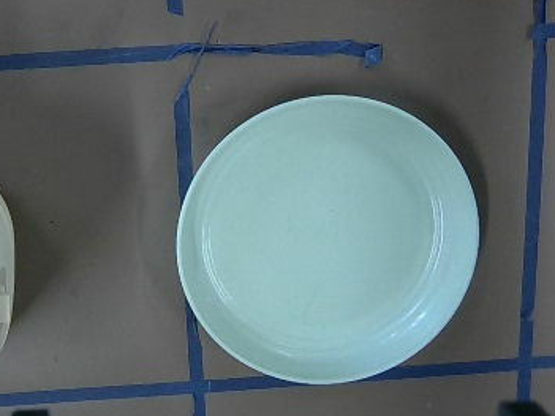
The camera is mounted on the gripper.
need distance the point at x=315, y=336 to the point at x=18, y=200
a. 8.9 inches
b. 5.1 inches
a
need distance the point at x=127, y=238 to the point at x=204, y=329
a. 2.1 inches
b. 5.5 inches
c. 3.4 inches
c
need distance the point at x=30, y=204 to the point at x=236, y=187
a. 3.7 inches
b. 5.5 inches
b
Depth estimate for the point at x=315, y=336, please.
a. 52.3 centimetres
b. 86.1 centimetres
a
